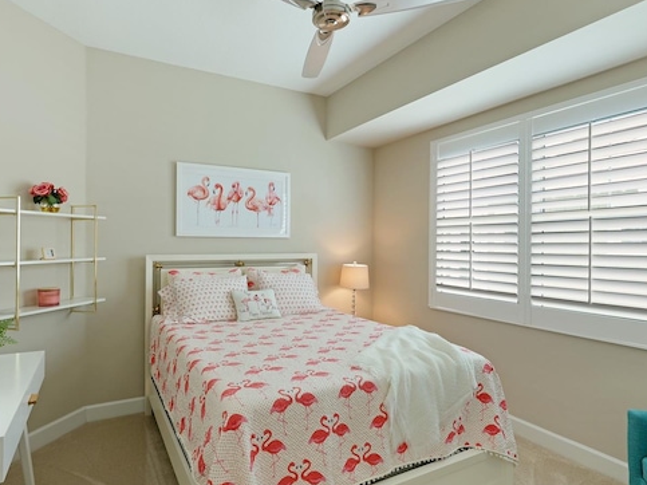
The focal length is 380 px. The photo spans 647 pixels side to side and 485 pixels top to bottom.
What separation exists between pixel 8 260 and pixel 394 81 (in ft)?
10.1

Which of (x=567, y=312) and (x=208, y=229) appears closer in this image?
(x=567, y=312)

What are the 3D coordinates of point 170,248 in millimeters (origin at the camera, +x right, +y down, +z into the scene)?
(-1334, 53, 3249)

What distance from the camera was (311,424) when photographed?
5.04ft

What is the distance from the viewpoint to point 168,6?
8.02 ft

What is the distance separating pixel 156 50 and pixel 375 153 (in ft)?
8.01

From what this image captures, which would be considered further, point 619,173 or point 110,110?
point 110,110

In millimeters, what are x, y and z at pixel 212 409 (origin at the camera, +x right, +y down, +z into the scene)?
(-453, 674, 1515)

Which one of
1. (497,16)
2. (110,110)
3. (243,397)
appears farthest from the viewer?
(110,110)

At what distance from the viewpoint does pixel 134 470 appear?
7.39 feet

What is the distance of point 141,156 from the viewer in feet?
10.2

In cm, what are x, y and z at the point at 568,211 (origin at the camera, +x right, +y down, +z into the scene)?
(161, -21, 264)

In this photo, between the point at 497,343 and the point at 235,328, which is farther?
the point at 497,343

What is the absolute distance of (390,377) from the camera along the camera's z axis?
5.73 ft

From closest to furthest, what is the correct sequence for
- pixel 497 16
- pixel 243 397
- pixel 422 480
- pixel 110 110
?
pixel 243 397 → pixel 422 480 → pixel 497 16 → pixel 110 110

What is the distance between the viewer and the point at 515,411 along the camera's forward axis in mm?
2954

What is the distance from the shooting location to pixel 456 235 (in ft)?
11.3

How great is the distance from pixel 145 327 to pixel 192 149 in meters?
1.58

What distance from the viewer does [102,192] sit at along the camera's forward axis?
2.95 m

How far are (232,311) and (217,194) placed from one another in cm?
112

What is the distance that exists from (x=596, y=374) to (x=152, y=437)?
9.87 ft

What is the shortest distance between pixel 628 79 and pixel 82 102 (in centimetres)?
370

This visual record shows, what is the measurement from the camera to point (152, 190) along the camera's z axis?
3162mm
